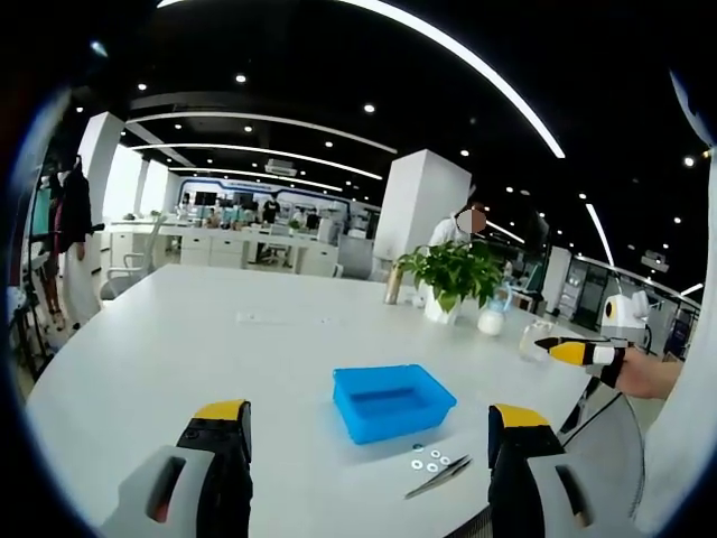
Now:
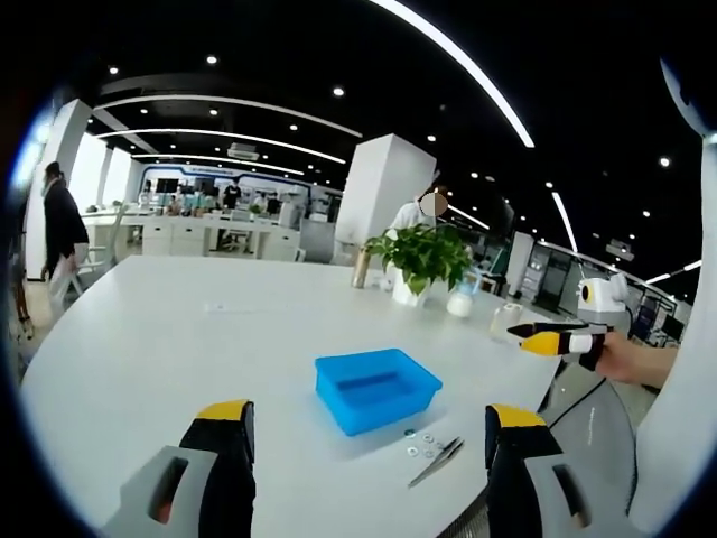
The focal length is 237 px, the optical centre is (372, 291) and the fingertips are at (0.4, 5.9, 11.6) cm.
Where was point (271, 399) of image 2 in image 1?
[288, 405]
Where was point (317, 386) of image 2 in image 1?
[334, 395]
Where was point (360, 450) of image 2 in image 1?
[367, 458]
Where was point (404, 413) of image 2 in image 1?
[416, 427]
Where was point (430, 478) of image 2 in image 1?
[430, 492]
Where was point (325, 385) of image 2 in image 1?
[340, 395]
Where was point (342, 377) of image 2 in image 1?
[357, 389]
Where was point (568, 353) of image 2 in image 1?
[592, 364]
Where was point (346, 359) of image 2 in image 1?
[364, 371]
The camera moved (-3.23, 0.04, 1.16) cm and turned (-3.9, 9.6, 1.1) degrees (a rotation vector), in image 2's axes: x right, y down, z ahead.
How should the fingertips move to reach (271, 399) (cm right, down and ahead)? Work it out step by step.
Same point in image 1: (288, 405)
Lens distortion: too large to triangulate
Depth by eye ≈ 29.3 cm
Right of the camera ≈ -14.6 cm
Down from the camera ≈ 15.6 cm
From the fingertips = (right, down, depth) − fingertips = (-14.6, 15.6, 29.3) − (0.4, 5.9, 11.6) = (-15.0, 9.7, 17.7) cm
Would the fingertips close on that exact spot? no
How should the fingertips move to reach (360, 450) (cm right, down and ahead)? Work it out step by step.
Same point in image 1: (367, 458)
Lens distortion: significant, but it mostly cancels in the depth
Without the rotation = (367, 458) rotated by (3.9, -9.6, -1.1) degrees = (331, 438)
Shift in x = 331 − 360 = -29 px
Pixels from centre = 331 − 372 = -41 px
Depth = (focal length × move right − pixels from centre × move ahead) ÷ shift = (237 × (-3.23) − (-41) × 1.16) ÷ (-29) = (-765.51 − (-47.56)) ÷ (-29) = -717.95 ÷ (-29) = 24.8 cm
Right of the camera ≈ -1.6 cm
Down from the camera ≈ 19.8 cm
From the fingertips = (right, down, depth) − fingertips = (-1.6, 19.8, 24.8) − (0.4, 5.9, 11.6) = (-2.0, 13.9, 13.2) cm
Would the fingertips close on that exact spot? no
